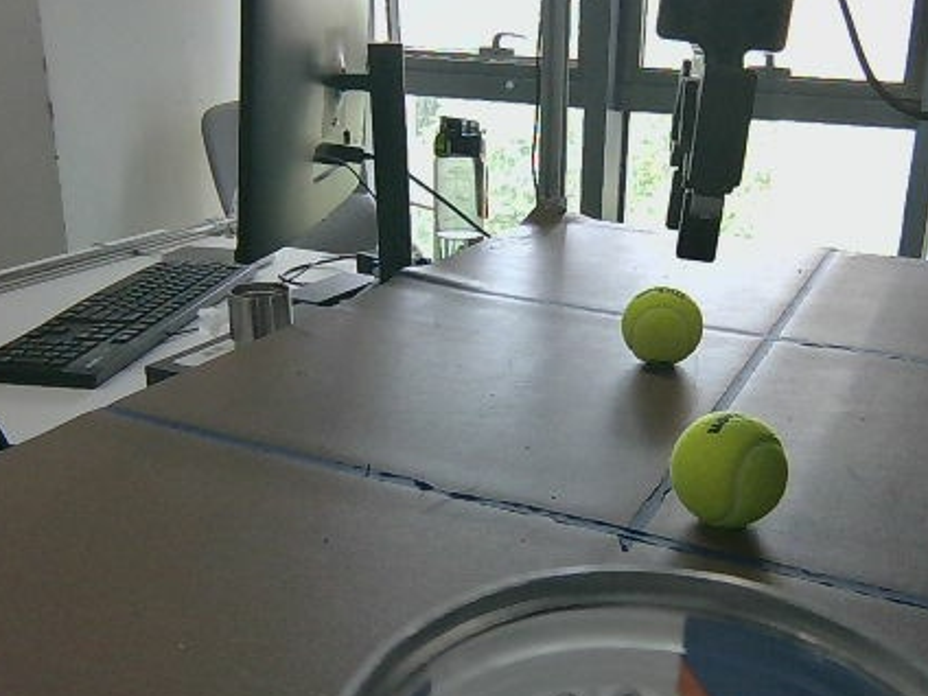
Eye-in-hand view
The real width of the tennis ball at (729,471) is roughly 65 millimetres.
